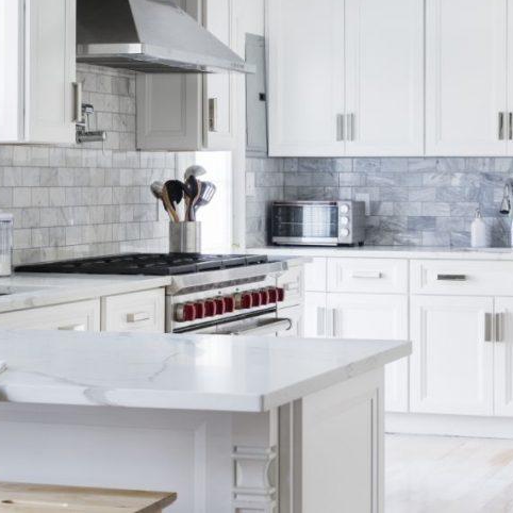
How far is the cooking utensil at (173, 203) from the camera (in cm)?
597.7
